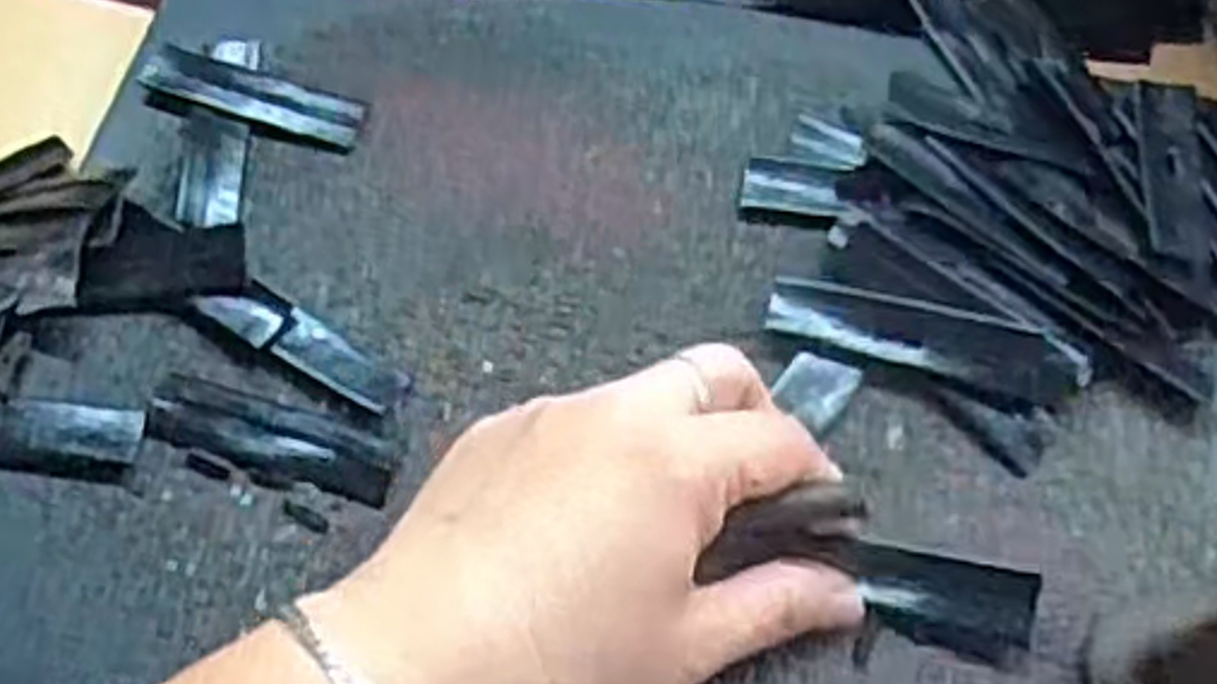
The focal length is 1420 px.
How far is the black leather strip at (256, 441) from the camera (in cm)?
39.3
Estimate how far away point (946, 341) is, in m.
0.40
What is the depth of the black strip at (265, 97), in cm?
45.2
